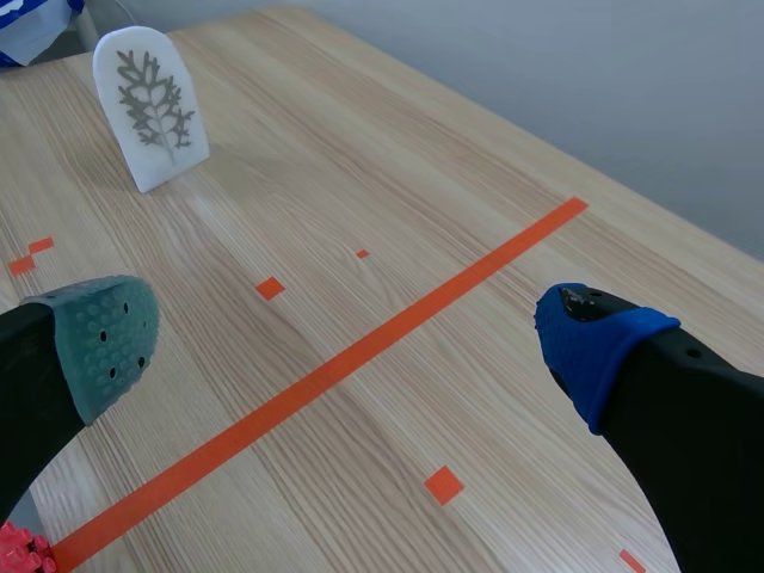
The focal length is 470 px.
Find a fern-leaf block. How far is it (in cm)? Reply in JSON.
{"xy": [151, 104], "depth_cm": 44.6}
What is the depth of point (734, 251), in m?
0.457
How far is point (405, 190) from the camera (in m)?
0.502
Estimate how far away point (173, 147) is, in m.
0.483
